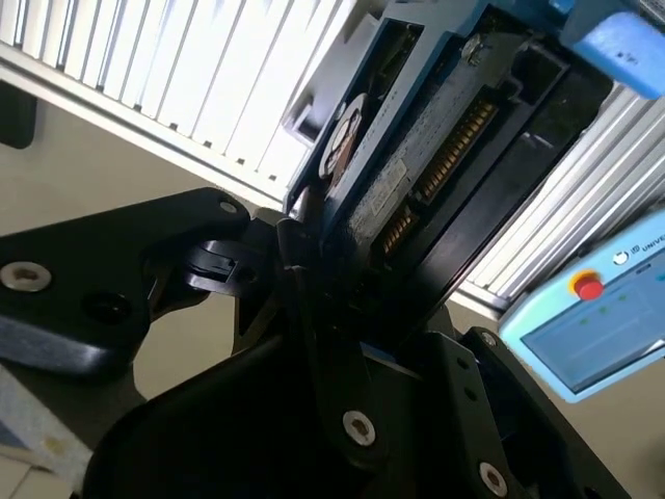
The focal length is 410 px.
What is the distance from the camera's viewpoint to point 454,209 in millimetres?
91

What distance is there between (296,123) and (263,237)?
1.150 feet

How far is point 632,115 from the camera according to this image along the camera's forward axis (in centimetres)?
44.1

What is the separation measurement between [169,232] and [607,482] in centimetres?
10.4

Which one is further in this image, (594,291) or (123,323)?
(594,291)

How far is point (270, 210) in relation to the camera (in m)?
0.124

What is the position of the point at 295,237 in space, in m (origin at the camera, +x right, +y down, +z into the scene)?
(-0.010, -0.004, 0.112)

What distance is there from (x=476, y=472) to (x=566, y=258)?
0.544 meters

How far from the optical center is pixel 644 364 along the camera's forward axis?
58.1 centimetres

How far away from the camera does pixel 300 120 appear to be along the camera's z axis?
42.9 cm

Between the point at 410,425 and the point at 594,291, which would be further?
the point at 594,291

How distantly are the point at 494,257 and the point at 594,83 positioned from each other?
0.483 meters

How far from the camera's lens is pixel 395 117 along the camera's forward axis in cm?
10.9

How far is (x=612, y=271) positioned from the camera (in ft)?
1.608

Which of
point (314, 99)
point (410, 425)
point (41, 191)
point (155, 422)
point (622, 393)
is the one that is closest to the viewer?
point (155, 422)

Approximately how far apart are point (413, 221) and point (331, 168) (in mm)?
62

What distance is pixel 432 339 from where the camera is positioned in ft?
0.333

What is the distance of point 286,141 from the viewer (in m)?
0.456

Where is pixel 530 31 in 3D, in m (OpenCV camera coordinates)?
(0.039, -0.044, 0.081)

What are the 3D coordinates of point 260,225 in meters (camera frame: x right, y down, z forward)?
(-0.020, -0.008, 0.114)

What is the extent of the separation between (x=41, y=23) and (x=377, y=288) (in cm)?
47.8

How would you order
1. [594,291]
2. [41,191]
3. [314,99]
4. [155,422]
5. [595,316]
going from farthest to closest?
[41,191] → [595,316] → [594,291] → [314,99] → [155,422]

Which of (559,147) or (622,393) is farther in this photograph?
(622,393)
